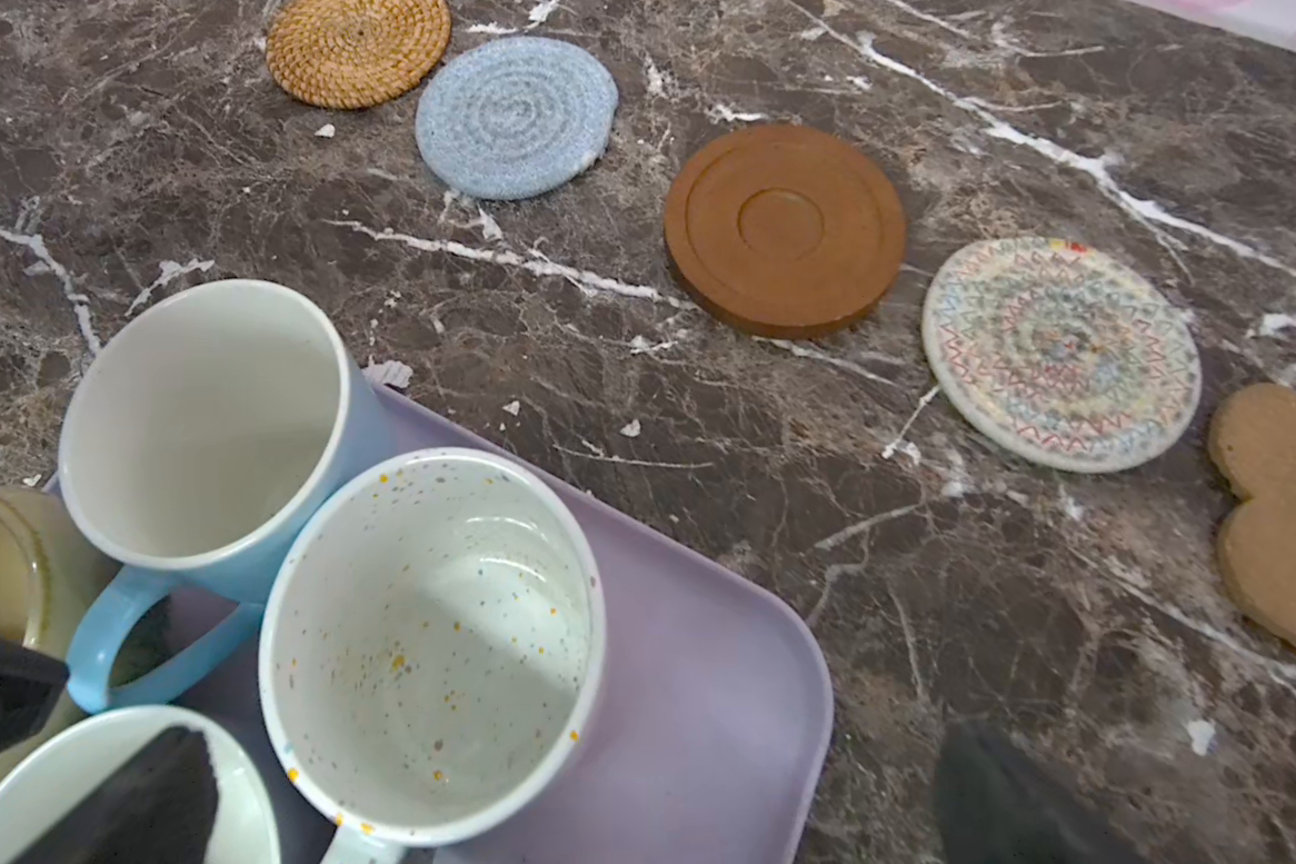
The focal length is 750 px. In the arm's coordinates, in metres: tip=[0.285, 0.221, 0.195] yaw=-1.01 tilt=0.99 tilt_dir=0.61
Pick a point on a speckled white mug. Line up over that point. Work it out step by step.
Speckled white mug: at (430, 663)
Going straight down, the gripper lands at: (602, 785)
Offset right in the picture: about -0.061 m
Offset up in the picture: about 0.036 m
Picture right, in the arm's axes = (cos(yaw), sin(yaw)) = (cos(-1.01), sin(-1.01)) = (0.532, -0.847)
Picture up, in the arm's axes = (-sin(yaw), cos(yaw)) = (0.847, 0.532)
Move = offset right * picture right + offset up * picture up = -0.061 * (0.532, -0.847) + 0.036 * (0.847, 0.532) = (-0.002, 0.071) m
New position = tip + move = (0.285, 0.221) + (-0.002, 0.071) = (0.283, 0.292) m
Length of the move = sqrt((-0.002)^2 + 0.071^2) = 0.071 m
Lined up before moving (within 0.02 m)? 0.071 >= 0.02, so no
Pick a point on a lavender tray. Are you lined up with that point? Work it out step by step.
Lavender tray: at (653, 853)
Going straight down, the gripper lands at: (602, 785)
Offset right in the picture: about 0.016 m
Offset up in the picture: about -0.018 m
Picture right, in the arm's axes = (cos(yaw), sin(yaw)) = (cos(-1.01), sin(-1.01)) = (0.532, -0.847)
Picture up, in the arm's axes = (-sin(yaw), cos(yaw)) = (0.847, 0.532)
Move = offset right * picture right + offset up * picture up = 0.016 * (0.532, -0.847) + (-0.018) * (0.847, 0.532) = (-0.007, -0.023) m
New position = tip + move = (0.285, 0.221) + (-0.007, -0.023) = (0.278, 0.198) m
Length of the move = sqrt((-0.007)^2 + (-0.023)^2) = 0.024 m
Lined up (within 0.02 m)? 0.024 >= 0.02, so no
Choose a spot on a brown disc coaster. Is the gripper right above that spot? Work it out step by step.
Brown disc coaster: at (786, 228)
Going straight down, the gripper lands at: (602, 785)
Offset right in the picture: about 0.092 m
Offset up in the picture: about 0.211 m
Picture right, in the arm's axes = (cos(yaw), sin(yaw)) = (cos(-1.01), sin(-1.01)) = (0.532, -0.847)
Picture up, in the arm's axes = (-sin(yaw), cos(yaw)) = (0.847, 0.532)
Move = offset right * picture right + offset up * picture up = 0.092 * (0.532, -0.847) + 0.211 * (0.847, 0.532) = (0.228, 0.034) m
New position = tip + move = (0.285, 0.221) + (0.228, 0.034) = (0.513, 0.255) m
Length of the move = sqrt(0.228^2 + 0.034^2) = 0.231 m
Lined up (within 0.02 m)? 0.231 >= 0.02, so no
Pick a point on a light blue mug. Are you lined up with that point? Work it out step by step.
Light blue mug: at (222, 423)
Going straight down, the gripper lands at: (602, 785)
Offset right in the picture: about -0.127 m
Offset up in the picture: about 0.104 m
Picture right, in the arm's axes = (cos(yaw), sin(yaw)) = (cos(-1.01), sin(-1.01)) = (0.532, -0.847)
Picture up, in the arm's axes = (-sin(yaw), cos(yaw)) = (0.847, 0.532)
Move = offset right * picture right + offset up * picture up = -0.127 * (0.532, -0.847) + 0.104 * (0.847, 0.532) = (0.021, 0.163) m
New position = tip + move = (0.285, 0.221) + (0.021, 0.163) = (0.306, 0.384) m
Length of the move = sqrt(0.021^2 + 0.163^2) = 0.164 m
Lined up (within 0.02 m)? 0.164 >= 0.02, so no
